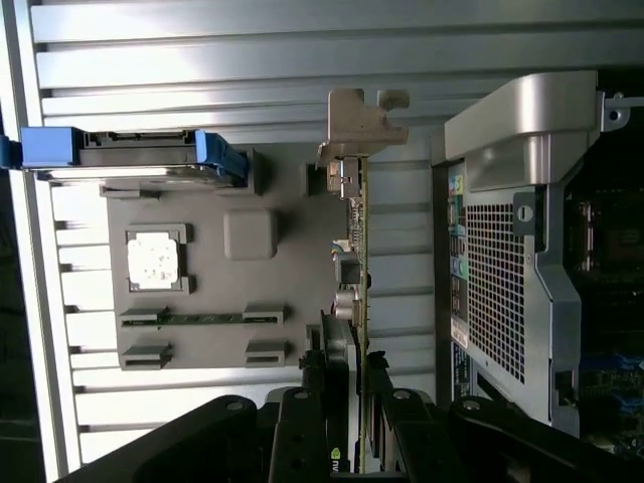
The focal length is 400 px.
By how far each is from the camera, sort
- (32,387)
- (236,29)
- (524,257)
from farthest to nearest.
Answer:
(32,387) > (236,29) > (524,257)

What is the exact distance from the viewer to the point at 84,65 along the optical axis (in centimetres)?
35.6

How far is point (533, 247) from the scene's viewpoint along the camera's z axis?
0.729ft

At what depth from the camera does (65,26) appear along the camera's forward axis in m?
0.353

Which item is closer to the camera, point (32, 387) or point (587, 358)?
point (587, 358)

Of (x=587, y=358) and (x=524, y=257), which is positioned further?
(x=587, y=358)

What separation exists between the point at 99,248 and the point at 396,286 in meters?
0.283

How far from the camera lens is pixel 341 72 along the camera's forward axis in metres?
0.359

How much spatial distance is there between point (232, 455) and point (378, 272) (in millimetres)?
290

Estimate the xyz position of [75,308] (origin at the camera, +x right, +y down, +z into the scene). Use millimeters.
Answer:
(-237, 60, 379)

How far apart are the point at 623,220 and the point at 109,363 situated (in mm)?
500

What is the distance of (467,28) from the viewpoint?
0.356 meters

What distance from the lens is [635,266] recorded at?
1.179ft

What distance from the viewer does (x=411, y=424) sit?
9.1cm

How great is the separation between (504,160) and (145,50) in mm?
320

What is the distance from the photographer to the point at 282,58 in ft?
1.172

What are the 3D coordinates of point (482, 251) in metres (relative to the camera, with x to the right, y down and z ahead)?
(0.119, 0.003, 0.292)
